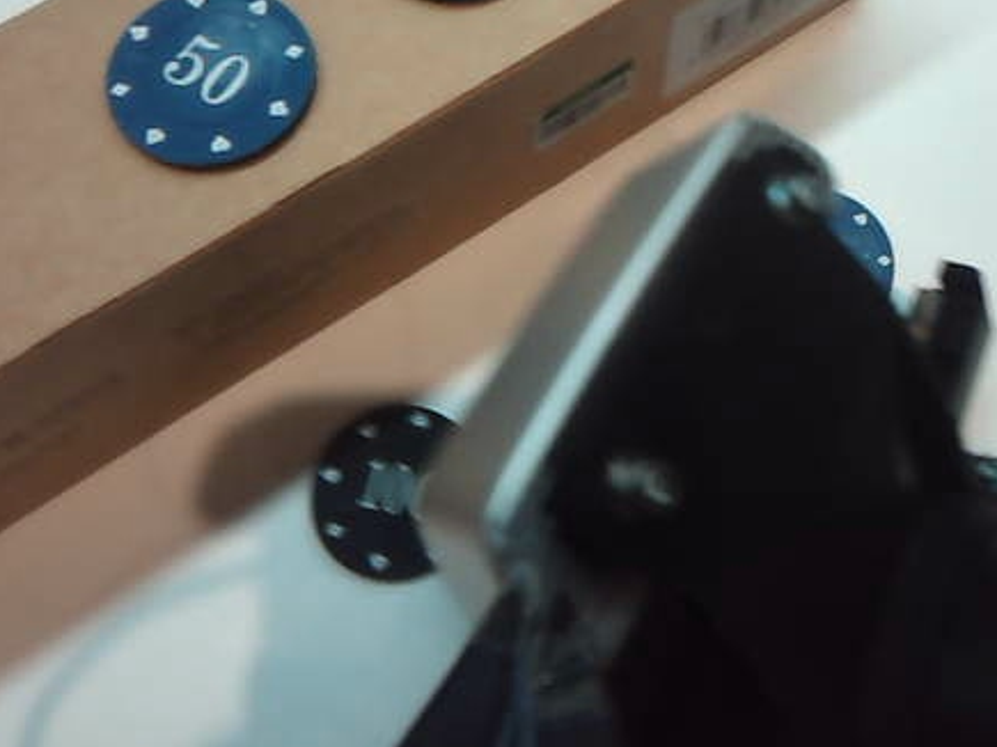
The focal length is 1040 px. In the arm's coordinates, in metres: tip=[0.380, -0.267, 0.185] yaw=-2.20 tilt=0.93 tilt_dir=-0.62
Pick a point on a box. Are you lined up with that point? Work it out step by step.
Box: at (85, 253)
Going straight down, the gripper lands at: (591, 666)
Error right in the image ≈ -0.090 m
Error up in the image ≈ 0.067 m
Image right, in the arm's axes = (cos(yaw), sin(yaw)) = (cos(-2.20), sin(-2.20)) = (-0.589, -0.808)
Image up, in the arm's axes = (-sin(yaw), cos(yaw)) = (0.808, -0.589)
Move = error right × image right + error up × image up = -0.090 × (-0.589, -0.808) + 0.067 × (0.808, -0.589) = (0.107, 0.033) m
Target = tip + move = (0.380, -0.267) + (0.107, 0.033) = (0.487, -0.234) m
Distance to move = √(0.107² + 0.033²) = 0.112 m
Lined up (within 0.02 m)? 0.112 ≥ 0.02, so no
